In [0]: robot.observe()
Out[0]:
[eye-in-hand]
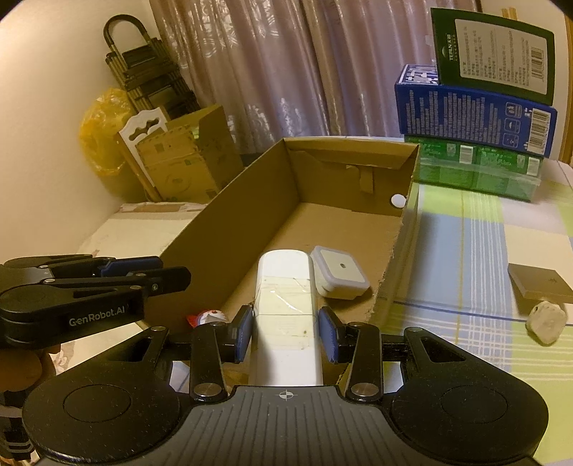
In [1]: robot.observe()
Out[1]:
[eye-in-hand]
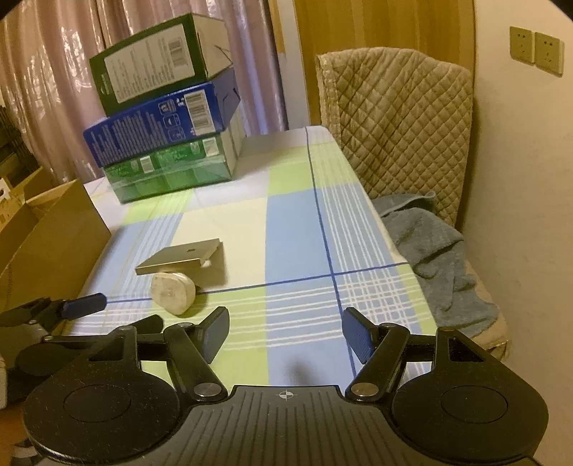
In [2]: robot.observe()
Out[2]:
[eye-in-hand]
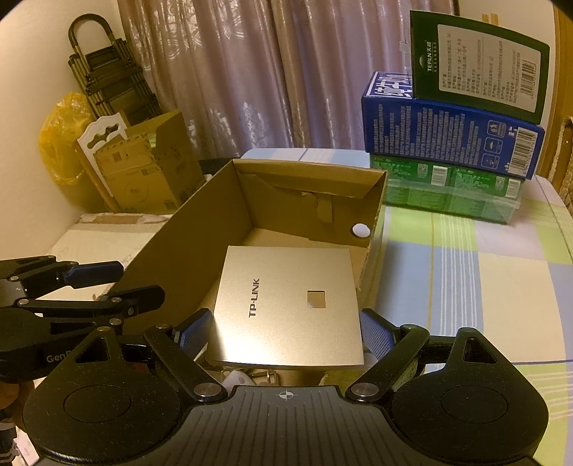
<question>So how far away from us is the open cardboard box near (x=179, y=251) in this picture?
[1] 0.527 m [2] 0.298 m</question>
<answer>2</answer>
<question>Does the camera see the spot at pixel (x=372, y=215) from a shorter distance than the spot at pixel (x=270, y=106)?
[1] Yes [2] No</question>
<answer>1</answer>
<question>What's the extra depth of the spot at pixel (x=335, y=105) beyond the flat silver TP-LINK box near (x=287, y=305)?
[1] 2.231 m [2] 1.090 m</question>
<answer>2</answer>
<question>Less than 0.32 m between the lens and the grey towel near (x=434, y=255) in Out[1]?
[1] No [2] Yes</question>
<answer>1</answer>
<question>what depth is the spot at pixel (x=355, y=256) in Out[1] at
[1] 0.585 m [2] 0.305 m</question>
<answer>2</answer>
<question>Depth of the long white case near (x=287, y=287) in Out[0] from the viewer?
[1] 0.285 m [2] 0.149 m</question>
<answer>2</answer>
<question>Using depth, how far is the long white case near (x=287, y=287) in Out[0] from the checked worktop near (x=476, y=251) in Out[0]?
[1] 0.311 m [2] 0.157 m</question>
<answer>1</answer>
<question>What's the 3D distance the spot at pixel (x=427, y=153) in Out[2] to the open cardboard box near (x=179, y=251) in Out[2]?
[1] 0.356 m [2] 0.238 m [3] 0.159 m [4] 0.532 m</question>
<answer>1</answer>
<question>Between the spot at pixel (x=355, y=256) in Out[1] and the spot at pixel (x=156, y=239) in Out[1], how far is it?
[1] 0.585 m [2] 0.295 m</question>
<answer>2</answer>
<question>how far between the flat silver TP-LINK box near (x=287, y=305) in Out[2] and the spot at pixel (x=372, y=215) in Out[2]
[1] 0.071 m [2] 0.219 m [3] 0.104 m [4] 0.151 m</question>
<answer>2</answer>
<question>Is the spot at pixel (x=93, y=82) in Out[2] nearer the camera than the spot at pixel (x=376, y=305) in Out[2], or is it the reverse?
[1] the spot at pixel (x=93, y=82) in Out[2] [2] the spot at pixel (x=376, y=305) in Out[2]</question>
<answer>2</answer>
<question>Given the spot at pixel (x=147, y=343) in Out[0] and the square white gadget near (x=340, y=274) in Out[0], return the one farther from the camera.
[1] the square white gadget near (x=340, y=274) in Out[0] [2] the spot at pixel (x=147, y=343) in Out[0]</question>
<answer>1</answer>
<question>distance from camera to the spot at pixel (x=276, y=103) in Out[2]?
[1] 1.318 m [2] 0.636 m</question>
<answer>1</answer>
